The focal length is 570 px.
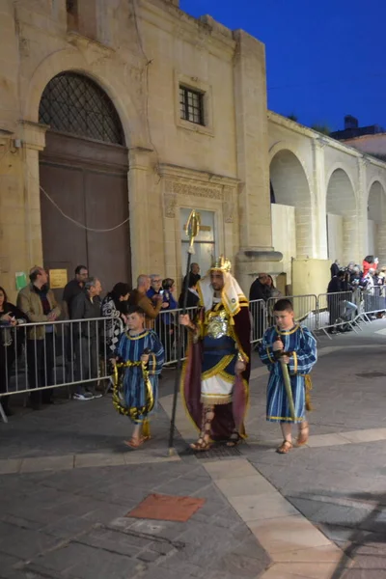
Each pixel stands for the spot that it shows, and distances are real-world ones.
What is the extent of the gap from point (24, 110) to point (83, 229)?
2518 millimetres

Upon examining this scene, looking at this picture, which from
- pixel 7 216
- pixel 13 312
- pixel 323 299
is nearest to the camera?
pixel 13 312

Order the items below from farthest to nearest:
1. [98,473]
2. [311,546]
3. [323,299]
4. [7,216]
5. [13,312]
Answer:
[323,299]
[7,216]
[13,312]
[98,473]
[311,546]

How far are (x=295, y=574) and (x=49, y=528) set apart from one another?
5.43 feet

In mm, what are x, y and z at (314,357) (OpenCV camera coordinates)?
(1158, 651, 5434)

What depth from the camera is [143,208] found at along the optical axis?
12.1 meters

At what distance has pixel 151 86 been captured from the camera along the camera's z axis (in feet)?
40.9

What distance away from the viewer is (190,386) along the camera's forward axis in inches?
226

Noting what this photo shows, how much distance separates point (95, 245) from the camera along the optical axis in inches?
452

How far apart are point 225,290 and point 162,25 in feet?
31.0

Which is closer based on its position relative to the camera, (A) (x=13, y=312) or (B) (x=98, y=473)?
(B) (x=98, y=473)

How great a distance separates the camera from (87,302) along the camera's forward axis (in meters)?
8.05

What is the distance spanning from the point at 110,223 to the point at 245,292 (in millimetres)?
4619

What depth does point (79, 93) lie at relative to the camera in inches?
442

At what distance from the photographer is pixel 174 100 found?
13.0m

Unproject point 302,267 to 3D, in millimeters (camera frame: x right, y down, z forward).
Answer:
(3618, -717, 18766)

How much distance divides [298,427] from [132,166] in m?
7.83

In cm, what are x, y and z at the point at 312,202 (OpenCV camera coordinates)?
(411, -301, 1959)

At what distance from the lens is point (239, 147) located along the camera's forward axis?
1494cm

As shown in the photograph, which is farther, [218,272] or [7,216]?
[7,216]

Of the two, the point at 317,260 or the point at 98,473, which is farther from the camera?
the point at 317,260

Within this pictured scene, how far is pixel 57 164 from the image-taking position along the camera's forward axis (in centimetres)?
1071

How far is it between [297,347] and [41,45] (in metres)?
7.71
